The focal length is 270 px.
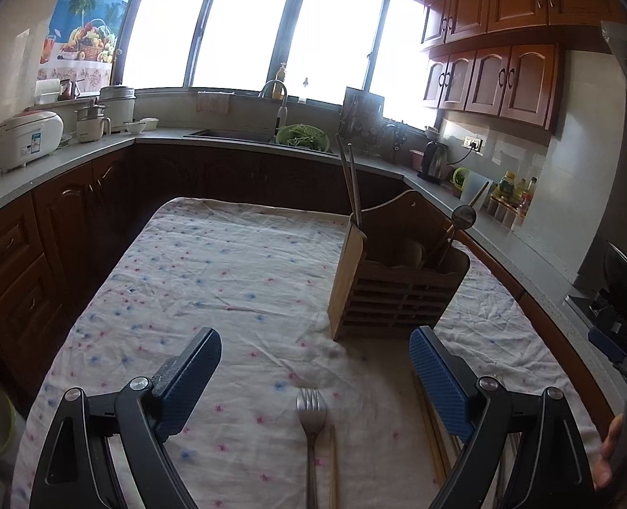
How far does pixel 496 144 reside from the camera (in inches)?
48.15

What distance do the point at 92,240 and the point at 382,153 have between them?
5.643ft

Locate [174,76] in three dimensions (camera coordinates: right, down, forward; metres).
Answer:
(-1.056, -1.358, 1.492)

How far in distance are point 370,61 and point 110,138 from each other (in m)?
1.798

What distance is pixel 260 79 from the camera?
1613mm

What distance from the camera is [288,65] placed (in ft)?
5.137

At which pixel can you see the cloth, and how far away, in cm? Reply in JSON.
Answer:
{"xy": [222, 276], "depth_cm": 38.1}

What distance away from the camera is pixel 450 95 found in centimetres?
126.6

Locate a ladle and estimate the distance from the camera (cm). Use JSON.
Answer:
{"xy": [461, 218], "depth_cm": 30.8}

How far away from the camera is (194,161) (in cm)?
117.0

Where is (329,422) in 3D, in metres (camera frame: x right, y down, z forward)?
(0.015, 0.162, 0.221)

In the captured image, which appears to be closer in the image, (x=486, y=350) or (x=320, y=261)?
(x=486, y=350)

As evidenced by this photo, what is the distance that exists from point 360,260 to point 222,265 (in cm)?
23.7

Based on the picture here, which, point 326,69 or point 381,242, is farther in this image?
point 326,69

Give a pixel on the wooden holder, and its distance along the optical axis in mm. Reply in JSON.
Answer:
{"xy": [391, 285], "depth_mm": 286}

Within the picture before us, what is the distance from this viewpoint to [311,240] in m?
0.532

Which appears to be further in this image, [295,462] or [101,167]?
[101,167]

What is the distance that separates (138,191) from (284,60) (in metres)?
1.327

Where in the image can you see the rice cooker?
(29, 138)

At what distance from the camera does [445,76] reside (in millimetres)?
1284

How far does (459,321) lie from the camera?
15.70 inches
